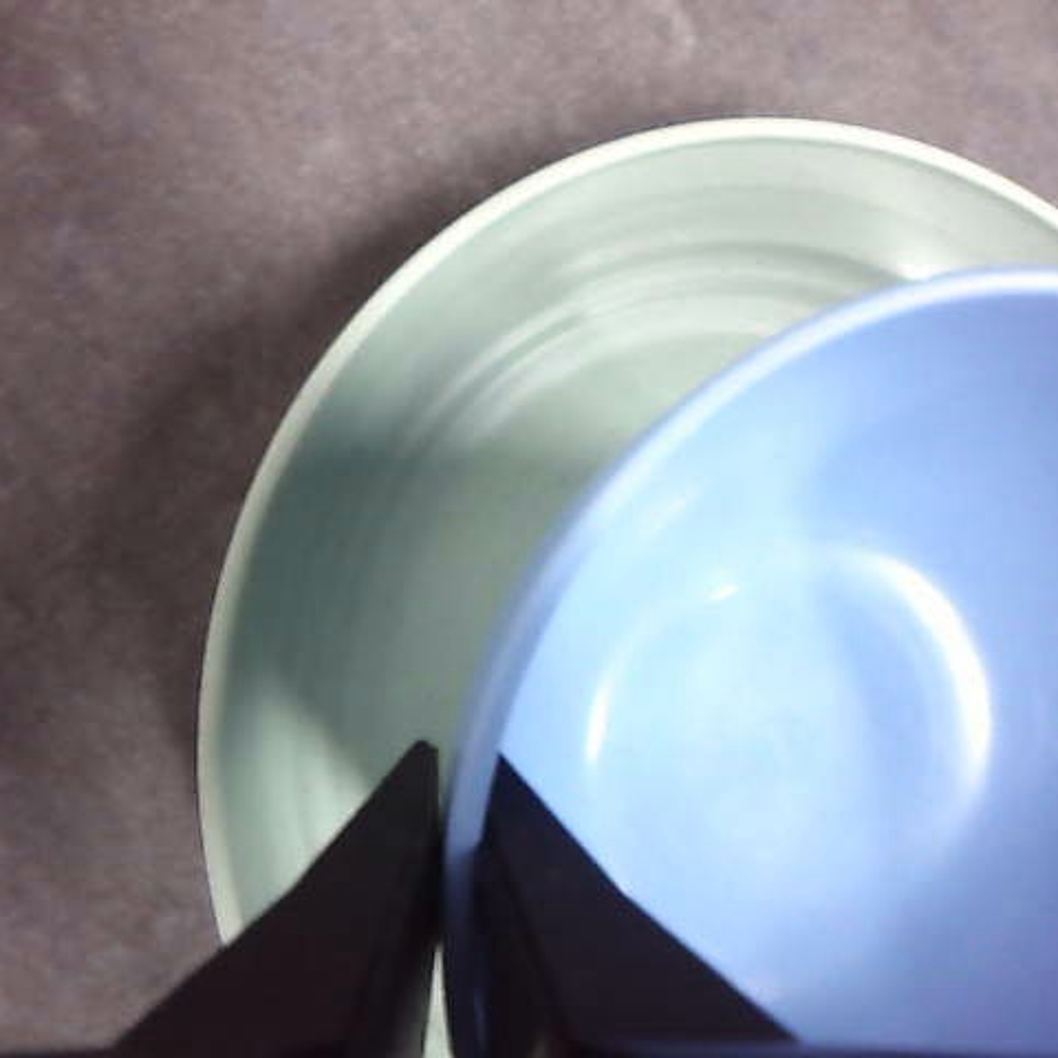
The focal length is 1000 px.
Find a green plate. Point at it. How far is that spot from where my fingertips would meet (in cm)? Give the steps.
Where the fingertips would meet: at (463, 770), depth ≈ 12.3 cm
Green plate: at (622, 274), depth ≈ 17.2 cm
Ahead = object depth − fingertip depth = 17.2 − 12.3 = 4.9 cm
Right of the fingertips ≈ 2.8 cm
Down from the fingertips ≈ -7.4 cm
Distance = √(ahead² + right² + down²) = √(4.9² + 2.8² + (-7.4)²) = 9.3 cm
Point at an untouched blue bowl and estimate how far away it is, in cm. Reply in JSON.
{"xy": [818, 666], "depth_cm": 16.3}
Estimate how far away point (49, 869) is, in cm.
15.8
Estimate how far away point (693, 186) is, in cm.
16.7
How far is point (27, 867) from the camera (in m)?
0.16
